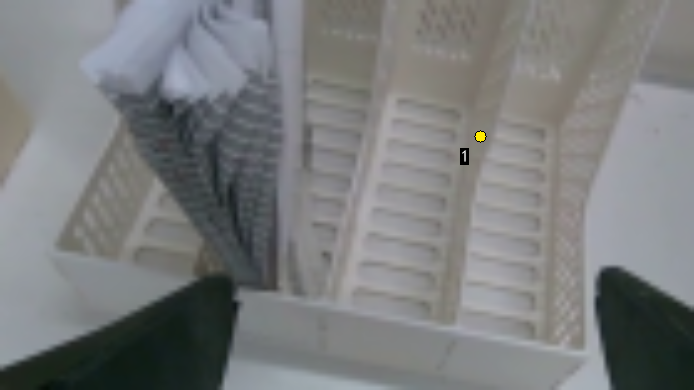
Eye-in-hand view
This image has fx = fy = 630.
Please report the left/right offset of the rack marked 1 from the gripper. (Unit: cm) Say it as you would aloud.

Four centimetres to the right

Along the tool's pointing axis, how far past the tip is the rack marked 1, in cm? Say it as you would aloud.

Twenty-six centimetres

